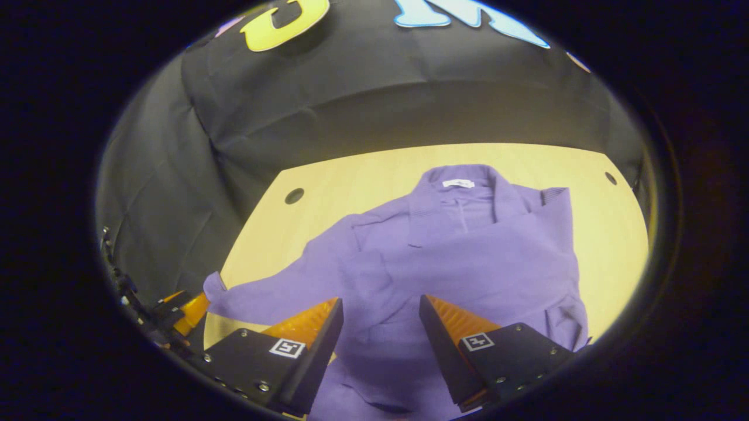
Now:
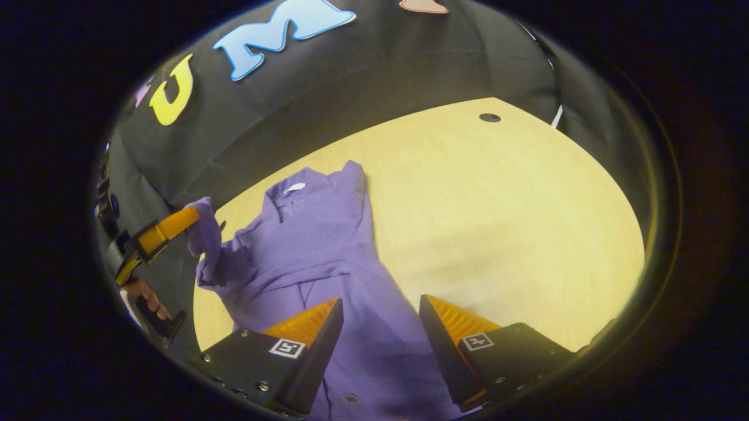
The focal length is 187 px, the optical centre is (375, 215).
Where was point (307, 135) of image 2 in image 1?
[462, 124]
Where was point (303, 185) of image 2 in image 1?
[472, 184]
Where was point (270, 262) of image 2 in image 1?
[443, 287]
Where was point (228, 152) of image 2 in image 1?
[343, 103]
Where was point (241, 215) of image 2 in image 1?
[337, 192]
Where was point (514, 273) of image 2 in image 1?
out of view
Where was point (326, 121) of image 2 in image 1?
[489, 119]
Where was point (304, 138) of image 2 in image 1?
[457, 125]
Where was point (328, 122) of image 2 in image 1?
[490, 120]
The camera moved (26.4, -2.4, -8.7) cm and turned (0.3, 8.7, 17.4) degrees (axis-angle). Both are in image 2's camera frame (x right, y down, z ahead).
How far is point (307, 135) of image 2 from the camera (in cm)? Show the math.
Same point in image 1: (462, 124)
Lens distortion: too large to triangulate
Depth ≈ 47.1 cm
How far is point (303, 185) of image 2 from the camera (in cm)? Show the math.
Same point in image 1: (472, 184)
Lens distortion: too large to triangulate
Depth ≈ 40.3 cm
